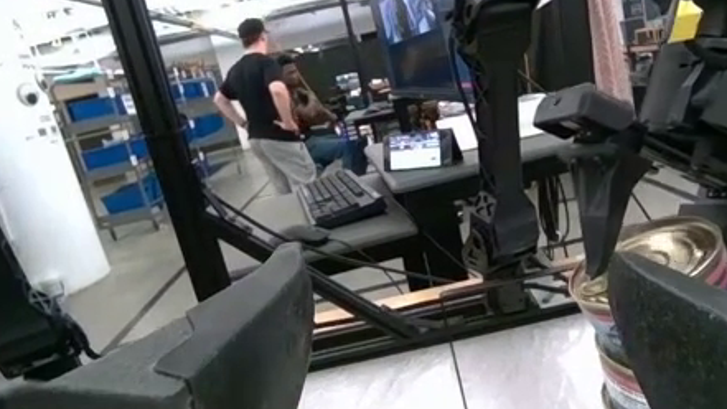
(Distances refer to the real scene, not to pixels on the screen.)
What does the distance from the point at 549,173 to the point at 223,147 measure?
4506 millimetres

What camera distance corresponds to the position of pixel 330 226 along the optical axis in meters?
1.080

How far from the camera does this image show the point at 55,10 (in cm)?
435.8

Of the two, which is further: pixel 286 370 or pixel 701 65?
pixel 701 65

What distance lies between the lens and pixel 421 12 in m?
1.058

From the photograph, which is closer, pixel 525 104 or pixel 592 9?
pixel 525 104

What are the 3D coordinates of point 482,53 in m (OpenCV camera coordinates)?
(0.123, -0.156, 0.536)

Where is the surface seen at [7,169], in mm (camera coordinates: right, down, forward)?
(-2298, -238, 3684)

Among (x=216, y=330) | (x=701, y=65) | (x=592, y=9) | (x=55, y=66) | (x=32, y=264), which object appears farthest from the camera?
(x=55, y=66)

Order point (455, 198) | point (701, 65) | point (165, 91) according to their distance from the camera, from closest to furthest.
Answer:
point (701, 65)
point (165, 91)
point (455, 198)

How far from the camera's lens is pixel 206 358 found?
0.066m

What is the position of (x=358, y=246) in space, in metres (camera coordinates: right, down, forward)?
(-0.006, 0.073, 0.958)

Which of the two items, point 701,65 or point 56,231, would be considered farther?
point 56,231

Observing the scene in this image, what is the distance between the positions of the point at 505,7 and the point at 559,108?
24.8cm

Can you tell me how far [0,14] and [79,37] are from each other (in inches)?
31.61

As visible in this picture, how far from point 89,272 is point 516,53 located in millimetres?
4128

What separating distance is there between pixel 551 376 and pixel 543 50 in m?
3.241

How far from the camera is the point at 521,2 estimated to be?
0.508 m

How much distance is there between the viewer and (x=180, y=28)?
479.9cm

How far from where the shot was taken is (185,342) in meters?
0.070

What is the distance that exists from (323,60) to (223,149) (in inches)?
51.16

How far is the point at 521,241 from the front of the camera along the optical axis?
25.31 inches

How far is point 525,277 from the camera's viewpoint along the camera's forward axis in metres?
0.677
